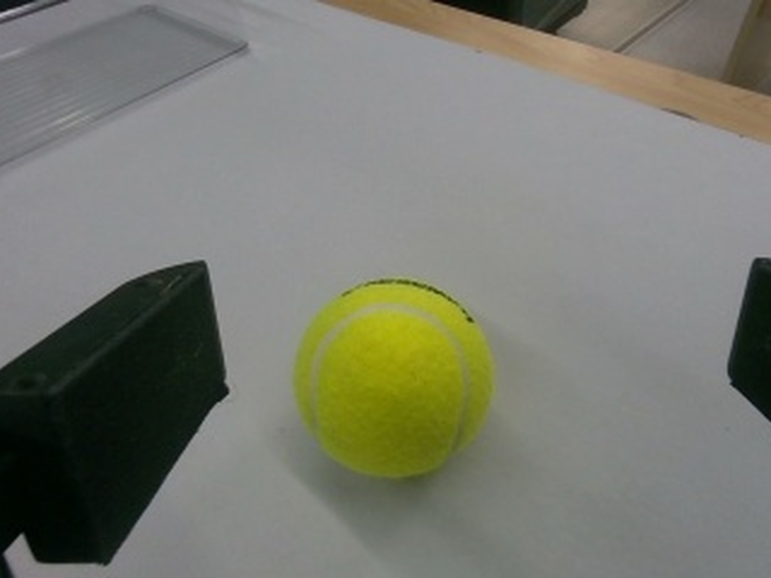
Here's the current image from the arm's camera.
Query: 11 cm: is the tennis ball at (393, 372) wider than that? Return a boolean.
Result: False
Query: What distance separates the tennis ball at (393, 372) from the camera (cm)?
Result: Around 15.0 cm
